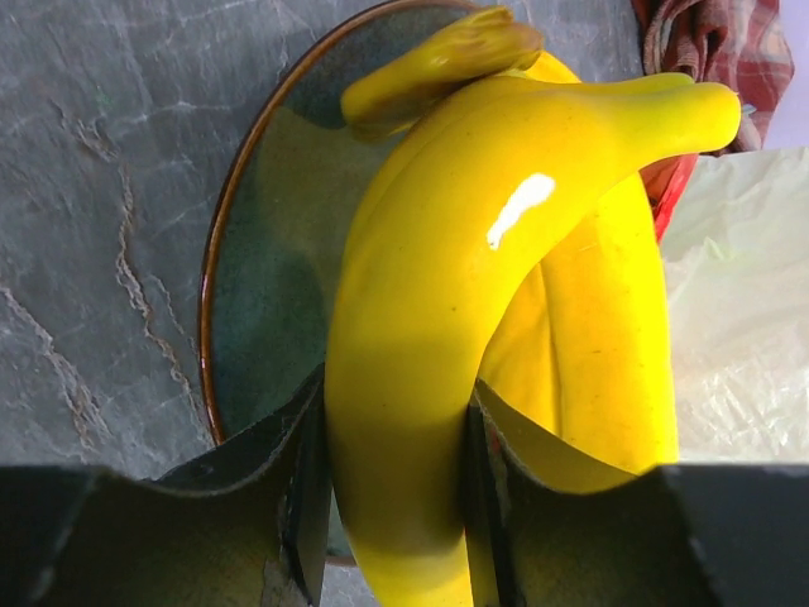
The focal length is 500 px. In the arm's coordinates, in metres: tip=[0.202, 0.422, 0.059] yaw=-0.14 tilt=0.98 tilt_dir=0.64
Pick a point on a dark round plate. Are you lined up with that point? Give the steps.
Dark round plate: pixel (298, 177)
Spot straight below the gripper: (305, 342)
Offset right in the image ~ -0.017 m
Offset up in the image ~ 0.057 m
Image right, in the arm's axes = (cos(yaw), sin(yaw)) = (cos(-0.14), sin(-0.14)) = (0.990, -0.140)
Image up, in the arm's axes = (-sin(yaw), cos(yaw)) = (0.140, 0.990)
Move = offset right * image right + offset up * image up = -0.017 * (0.990, -0.140) + 0.057 * (0.140, 0.990) = (-0.009, 0.059) m
Target = tip + move = (0.202, 0.422) + (-0.009, 0.059) = (0.193, 0.481) m
Length of the move = sqrt((-0.009)**2 + 0.059**2) = 0.060 m
Lined up (within 0.02 m)? 0.060 >= 0.02, so no
